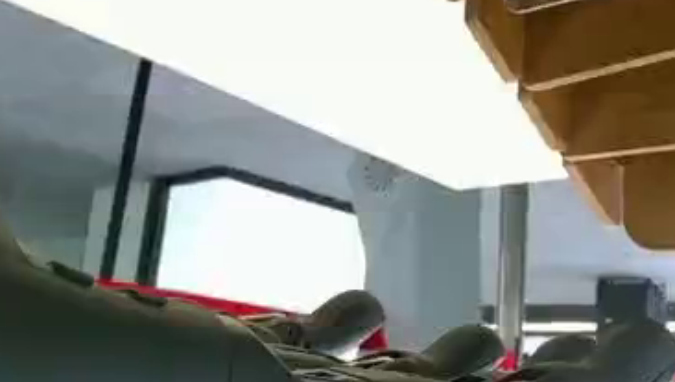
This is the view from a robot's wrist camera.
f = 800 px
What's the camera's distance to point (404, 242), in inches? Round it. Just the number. 59
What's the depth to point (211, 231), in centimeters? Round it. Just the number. 296
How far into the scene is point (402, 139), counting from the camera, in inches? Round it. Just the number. 24
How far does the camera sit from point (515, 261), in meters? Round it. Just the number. 2.00
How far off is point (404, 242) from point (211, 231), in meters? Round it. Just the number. 1.56
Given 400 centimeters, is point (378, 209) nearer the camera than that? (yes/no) Yes.
